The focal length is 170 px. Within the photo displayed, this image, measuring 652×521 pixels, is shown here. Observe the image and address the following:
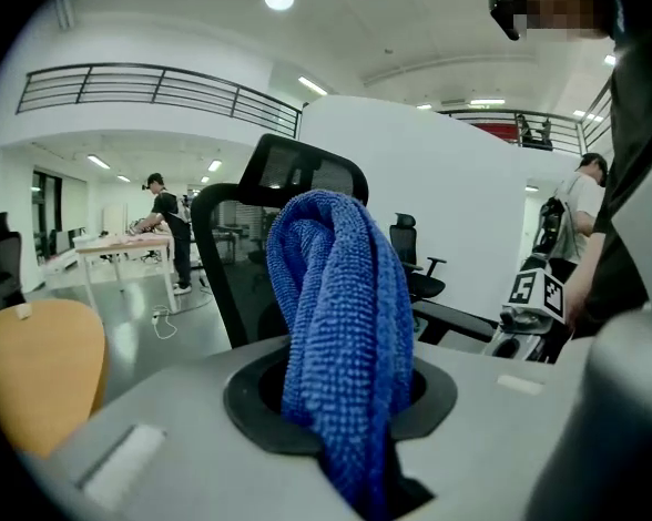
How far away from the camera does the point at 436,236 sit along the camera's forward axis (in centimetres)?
172.7

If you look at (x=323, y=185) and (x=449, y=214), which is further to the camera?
(x=449, y=214)

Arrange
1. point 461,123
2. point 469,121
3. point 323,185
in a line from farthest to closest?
point 469,121
point 461,123
point 323,185

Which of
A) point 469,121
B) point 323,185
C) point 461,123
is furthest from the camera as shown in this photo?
point 469,121

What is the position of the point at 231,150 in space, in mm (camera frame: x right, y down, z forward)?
(-1983, -2238, 2786)

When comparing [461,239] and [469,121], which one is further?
[469,121]

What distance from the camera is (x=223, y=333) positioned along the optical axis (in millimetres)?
1357

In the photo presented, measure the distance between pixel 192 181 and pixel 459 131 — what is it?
6.643m

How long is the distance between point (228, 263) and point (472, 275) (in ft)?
7.270

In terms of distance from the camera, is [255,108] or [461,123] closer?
[461,123]

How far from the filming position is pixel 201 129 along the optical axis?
205.4 cm

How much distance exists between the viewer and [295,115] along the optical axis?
10.246 feet

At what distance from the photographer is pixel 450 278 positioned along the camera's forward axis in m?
1.684

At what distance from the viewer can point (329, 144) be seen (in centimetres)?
253.9

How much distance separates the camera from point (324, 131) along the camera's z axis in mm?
2591

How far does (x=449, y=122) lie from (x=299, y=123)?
3068 mm

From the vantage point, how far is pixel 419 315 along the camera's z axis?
1.416 ft

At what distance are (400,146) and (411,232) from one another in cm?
114.5

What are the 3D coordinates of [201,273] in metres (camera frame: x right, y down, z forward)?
(-2.093, 0.235, 2.462)

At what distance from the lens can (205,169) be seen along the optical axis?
144.20 inches

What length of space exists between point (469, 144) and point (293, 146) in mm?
2161

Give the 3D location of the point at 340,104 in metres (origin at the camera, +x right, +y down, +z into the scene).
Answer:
(0.235, -2.774, 2.272)

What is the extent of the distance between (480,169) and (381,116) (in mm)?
1527
